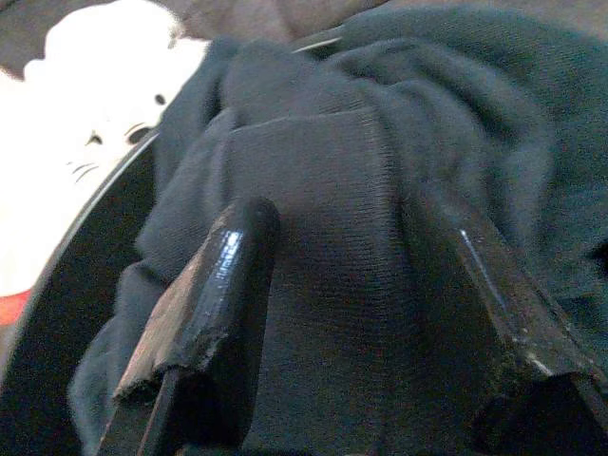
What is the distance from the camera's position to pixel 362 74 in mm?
139

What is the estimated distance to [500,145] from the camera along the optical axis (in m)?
0.110

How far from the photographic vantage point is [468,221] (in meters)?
0.072

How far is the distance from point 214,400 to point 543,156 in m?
0.099

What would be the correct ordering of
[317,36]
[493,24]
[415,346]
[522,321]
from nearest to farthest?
[522,321] < [415,346] < [493,24] < [317,36]

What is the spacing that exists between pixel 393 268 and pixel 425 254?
1.1cm

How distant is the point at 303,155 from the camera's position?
11.5cm

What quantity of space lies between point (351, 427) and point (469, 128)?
85mm

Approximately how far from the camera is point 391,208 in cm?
9.8

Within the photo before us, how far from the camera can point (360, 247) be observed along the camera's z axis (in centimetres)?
9.8

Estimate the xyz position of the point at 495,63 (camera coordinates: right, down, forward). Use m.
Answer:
(0.061, -0.051, 0.122)

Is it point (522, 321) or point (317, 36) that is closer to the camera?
point (522, 321)

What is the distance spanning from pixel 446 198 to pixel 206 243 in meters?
0.051

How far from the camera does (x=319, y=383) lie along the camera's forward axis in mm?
96

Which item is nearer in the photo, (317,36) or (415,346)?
(415,346)

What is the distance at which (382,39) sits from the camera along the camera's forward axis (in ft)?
0.485

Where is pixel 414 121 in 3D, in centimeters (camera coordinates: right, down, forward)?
(3.2, -2.9, 11.0)

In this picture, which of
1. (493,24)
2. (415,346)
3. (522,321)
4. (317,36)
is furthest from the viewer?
(317,36)

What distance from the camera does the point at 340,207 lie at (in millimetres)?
103

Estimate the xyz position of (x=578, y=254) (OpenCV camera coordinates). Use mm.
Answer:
(67, 8, 93)

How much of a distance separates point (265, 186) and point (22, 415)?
0.575 feet

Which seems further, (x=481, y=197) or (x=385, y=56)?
(x=385, y=56)

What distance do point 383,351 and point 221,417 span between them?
43 millimetres
